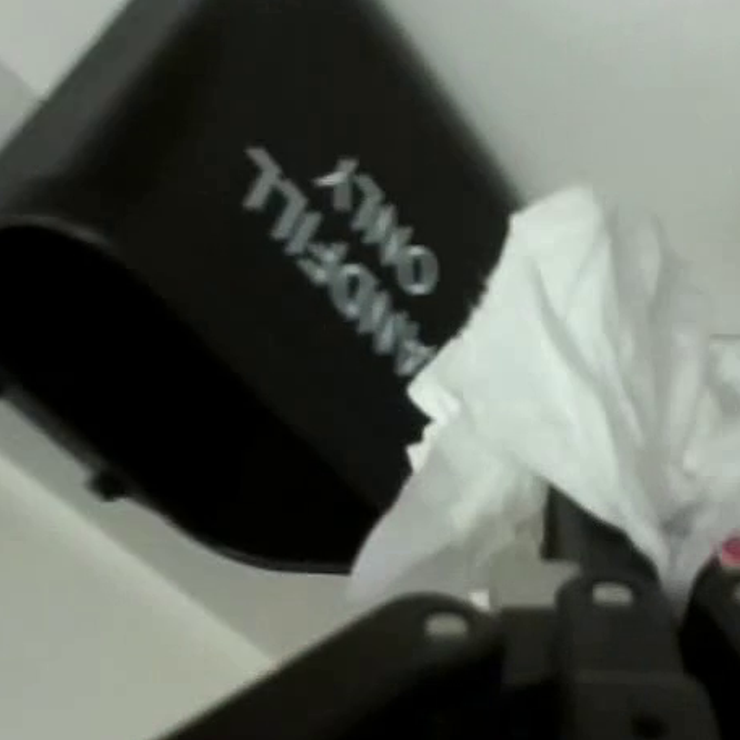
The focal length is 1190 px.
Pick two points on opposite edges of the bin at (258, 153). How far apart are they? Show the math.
Real size ~ 19.6 cm
Edges: (73, 456), (434, 80)
Size in the image = sqrt((434 - 73)**2 + (456 - 80)**2) = 521 px
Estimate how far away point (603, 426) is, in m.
0.15
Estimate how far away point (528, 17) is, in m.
0.41
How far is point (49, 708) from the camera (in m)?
0.55
